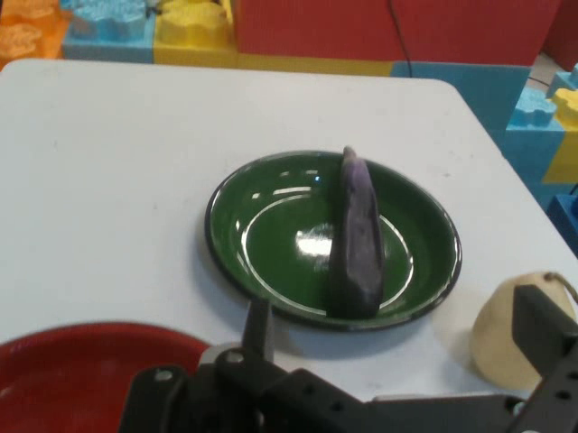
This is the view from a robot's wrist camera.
Question: Which of these two is further from the camera: pixel column 117, row 82, the eggplant at column 358, row 234?
Answer: pixel column 117, row 82

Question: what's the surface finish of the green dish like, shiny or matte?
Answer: shiny and glossy

Question: Depth reading at the green plate at column 253, row 216, in centimeters? Leave out the unit.
Answer: 51.1

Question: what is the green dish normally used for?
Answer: it's normally used for holding or serving food.

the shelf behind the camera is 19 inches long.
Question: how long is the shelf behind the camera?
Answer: 19 inches

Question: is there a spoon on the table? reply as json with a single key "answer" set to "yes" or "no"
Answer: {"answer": "no"}

Question: What is the distance between the camera and the red plate at column 82, row 370, in centimeters? Leave out the unit.
Answer: 36.1

